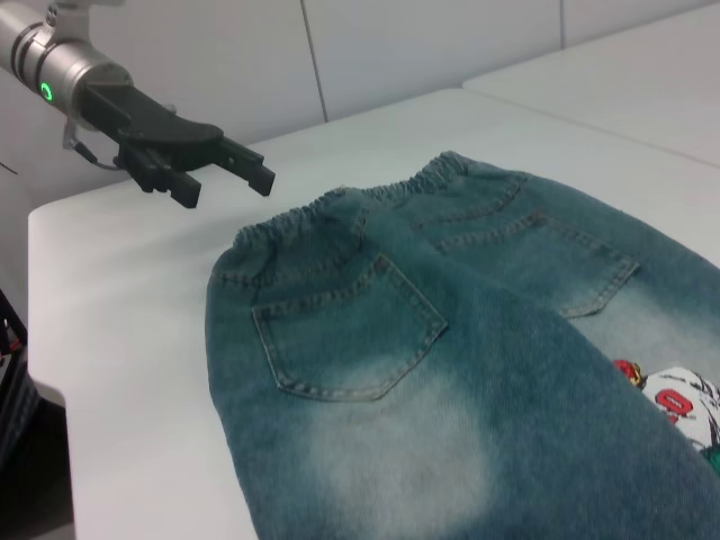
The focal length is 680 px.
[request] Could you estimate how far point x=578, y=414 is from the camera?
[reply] Roughly 35.0 centimeters from the viewpoint.
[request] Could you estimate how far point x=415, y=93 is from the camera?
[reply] Roughly 98.3 centimeters from the viewpoint.
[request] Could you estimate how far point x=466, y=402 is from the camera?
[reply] Roughly 38.5 centimeters from the viewpoint.
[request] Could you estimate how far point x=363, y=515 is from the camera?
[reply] Roughly 32.7 centimeters from the viewpoint.
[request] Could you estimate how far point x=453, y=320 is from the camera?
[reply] Roughly 44.7 centimeters from the viewpoint.
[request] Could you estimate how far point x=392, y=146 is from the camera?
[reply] Roughly 80.5 centimeters from the viewpoint.
